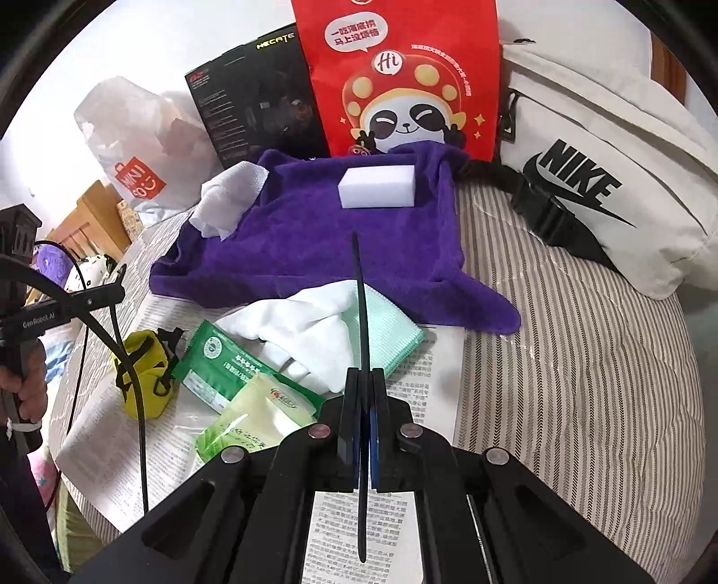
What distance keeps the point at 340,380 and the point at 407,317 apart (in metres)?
0.06

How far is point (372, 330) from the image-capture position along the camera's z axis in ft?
0.60

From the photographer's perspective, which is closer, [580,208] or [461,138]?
[580,208]

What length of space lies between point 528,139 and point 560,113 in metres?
0.05

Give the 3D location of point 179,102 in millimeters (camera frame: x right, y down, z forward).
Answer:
(-333, -365, 310)

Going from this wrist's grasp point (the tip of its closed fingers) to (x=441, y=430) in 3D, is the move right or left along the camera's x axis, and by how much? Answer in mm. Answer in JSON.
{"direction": "right", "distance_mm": 48}

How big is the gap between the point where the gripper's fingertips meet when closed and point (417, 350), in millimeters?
72

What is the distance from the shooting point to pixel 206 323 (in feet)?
0.63

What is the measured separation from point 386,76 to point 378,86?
17 millimetres

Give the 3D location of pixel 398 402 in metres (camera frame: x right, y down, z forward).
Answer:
(0.012, 0.035, 0.096)

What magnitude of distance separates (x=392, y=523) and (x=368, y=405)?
0.325 feet

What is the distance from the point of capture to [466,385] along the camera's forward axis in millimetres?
173

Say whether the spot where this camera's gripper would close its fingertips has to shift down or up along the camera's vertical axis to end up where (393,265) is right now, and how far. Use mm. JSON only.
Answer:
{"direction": "up", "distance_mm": 71}

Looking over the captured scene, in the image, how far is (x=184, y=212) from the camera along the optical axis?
41.9cm

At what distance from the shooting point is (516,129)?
0.763 ft

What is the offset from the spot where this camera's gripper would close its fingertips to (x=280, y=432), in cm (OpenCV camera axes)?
(-5.0, 3.9, 1.5)

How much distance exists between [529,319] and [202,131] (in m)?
0.56

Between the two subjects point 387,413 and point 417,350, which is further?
point 417,350

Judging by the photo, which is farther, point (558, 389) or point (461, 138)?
point (461, 138)

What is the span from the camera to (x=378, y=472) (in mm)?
65

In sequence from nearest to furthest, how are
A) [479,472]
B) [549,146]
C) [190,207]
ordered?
[479,472], [549,146], [190,207]

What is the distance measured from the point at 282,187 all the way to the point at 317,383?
11.12 inches

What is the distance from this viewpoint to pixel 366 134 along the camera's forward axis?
307 millimetres

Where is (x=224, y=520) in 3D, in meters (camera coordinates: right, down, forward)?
(-0.033, 0.050, 0.043)

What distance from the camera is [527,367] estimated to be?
17.1 cm

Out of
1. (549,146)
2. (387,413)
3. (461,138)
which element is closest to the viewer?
(387,413)

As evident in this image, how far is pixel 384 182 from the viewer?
269mm
